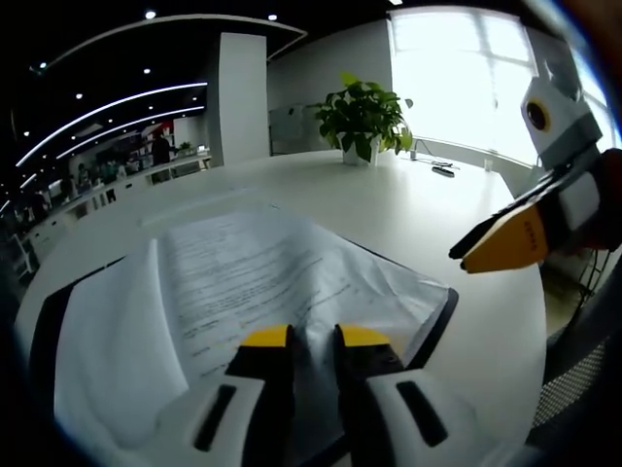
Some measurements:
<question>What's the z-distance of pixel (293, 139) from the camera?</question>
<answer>About 3.13 metres</answer>
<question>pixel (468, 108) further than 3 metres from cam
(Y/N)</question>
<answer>N</answer>
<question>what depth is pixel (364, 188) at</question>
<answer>About 0.44 metres</answer>
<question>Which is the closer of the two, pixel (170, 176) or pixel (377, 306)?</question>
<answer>Pixel (377, 306)</answer>
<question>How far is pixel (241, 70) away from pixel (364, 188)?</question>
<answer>About 2.84 metres</answer>
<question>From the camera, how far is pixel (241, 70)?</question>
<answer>About 2.01 metres</answer>
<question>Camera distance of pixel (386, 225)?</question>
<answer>About 0.27 metres</answer>
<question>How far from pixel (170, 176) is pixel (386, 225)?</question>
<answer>About 4.22 metres</answer>
